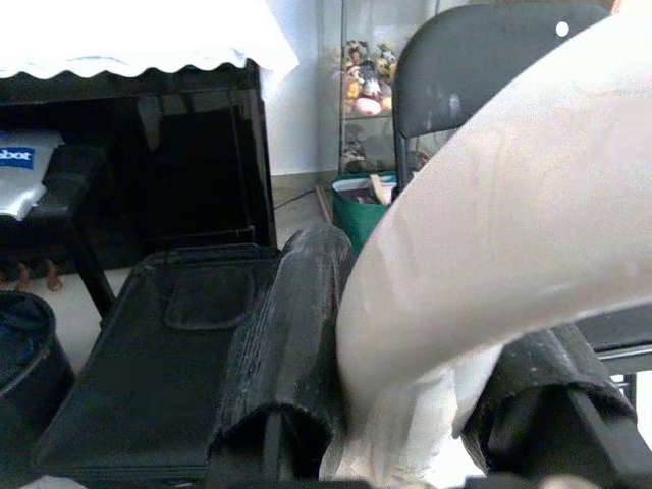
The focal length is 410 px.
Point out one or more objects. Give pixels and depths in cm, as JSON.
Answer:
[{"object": "dustpan handle", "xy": [489, 245], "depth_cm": 6.0}]

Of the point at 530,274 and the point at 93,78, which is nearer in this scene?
the point at 530,274

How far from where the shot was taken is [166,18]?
0.596 m

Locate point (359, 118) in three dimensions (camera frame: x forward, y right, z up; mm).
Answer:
(1120, 85, 325)

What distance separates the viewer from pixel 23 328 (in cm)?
75.5

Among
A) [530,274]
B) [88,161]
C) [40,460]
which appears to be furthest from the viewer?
[88,161]

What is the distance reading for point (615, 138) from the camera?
0.055 meters

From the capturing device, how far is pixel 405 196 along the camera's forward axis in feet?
0.229

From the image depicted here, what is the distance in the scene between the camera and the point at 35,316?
30.27 inches

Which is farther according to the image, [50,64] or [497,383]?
[50,64]

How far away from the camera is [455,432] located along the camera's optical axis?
2.55 inches

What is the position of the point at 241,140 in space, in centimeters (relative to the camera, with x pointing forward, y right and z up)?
(87.5, -18.1, 20.9)

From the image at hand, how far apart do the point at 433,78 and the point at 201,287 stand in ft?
1.946

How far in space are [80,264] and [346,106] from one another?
71.5 centimetres

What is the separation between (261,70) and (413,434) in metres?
0.664

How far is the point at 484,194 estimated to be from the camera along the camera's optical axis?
0.062 meters

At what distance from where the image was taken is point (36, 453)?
57.2 centimetres
